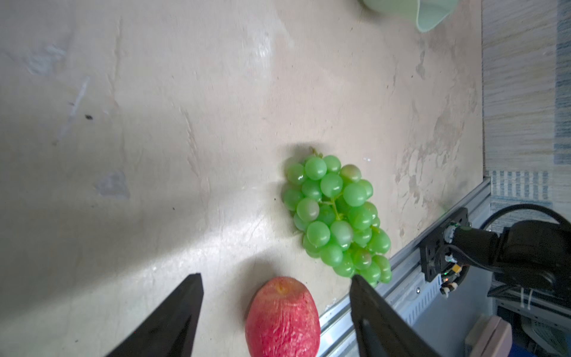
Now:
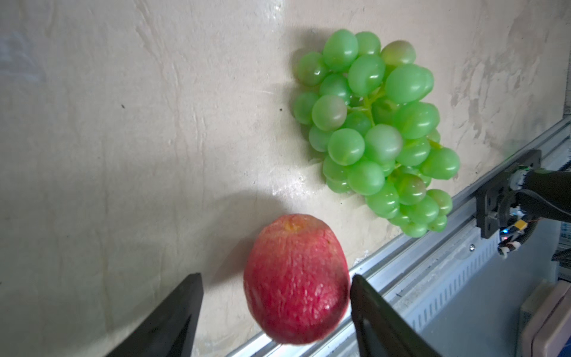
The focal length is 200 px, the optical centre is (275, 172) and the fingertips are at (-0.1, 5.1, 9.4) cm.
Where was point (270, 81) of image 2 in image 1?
[268, 181]
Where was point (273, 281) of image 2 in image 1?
[270, 332]
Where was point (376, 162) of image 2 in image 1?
[337, 245]
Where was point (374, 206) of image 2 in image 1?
[337, 271]
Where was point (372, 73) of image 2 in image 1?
[335, 186]
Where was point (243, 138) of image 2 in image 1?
[248, 221]
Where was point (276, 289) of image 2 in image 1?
[272, 338]
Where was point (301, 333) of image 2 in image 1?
out of view
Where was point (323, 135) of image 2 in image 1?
[304, 221]
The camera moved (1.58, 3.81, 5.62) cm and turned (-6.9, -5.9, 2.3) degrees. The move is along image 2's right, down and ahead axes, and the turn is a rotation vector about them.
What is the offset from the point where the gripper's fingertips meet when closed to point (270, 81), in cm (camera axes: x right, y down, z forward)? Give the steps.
Same point in image 1: (268, 181)
Lens distortion: small, but non-square pixels can throw off triangulation
Depth ≈ 12.4 cm
Right of the camera ≈ -0.3 cm
Down from the camera ≈ -5.3 cm
From the fingertips = (right, down, depth) − fingertips = (-0.3, -5.3, 12.4) − (-0.1, 5.1, 9.4) = (-0.2, -10.4, 3.0) cm
Would closing now pinch that exact spot? no
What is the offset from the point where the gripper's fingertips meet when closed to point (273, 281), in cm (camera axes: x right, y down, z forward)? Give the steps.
Same point in image 1: (270, 332)
Lens distortion: small
Corrected for the turn = (270, 332) rotated by (6.9, 5.9, -2.3) degrees = (296, 296)
Parallax in x = 296 − 273 = 23 px
Pixels from centre = 296 − 275 = 21 px
Depth = (focal length × move right − pixels from centre × move ahead) / parallax = (200 × 1.58 − 21 × 5.62) / 23 = (316 − 118.02) / 23 = 197.98 / 23 = 8.6 cm
Right of the camera ≈ -0.1 cm
Down from the camera ≈ 4.4 cm
From the fingertips = (right, down, depth) − fingertips = (-0.1, 4.4, 8.6) − (-0.1, 5.1, 9.4) = (0.0, -0.7, -0.8) cm
Would closing now pinch that exact spot? yes
